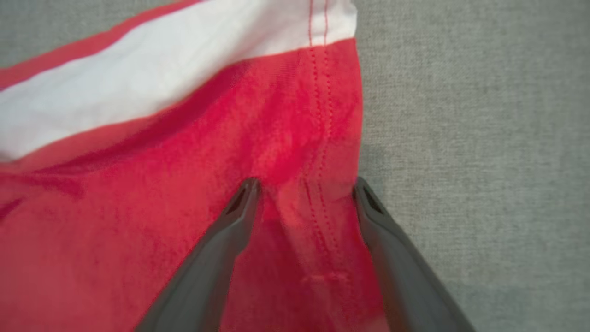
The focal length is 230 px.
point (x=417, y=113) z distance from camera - 3.8 in
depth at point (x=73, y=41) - 4.5 in
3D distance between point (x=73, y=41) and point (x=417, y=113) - 6.9 in
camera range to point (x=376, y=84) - 3.8 in
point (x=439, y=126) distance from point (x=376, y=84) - 1.3 in
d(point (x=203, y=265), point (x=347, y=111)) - 3.1 in
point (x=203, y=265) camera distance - 2.6 in
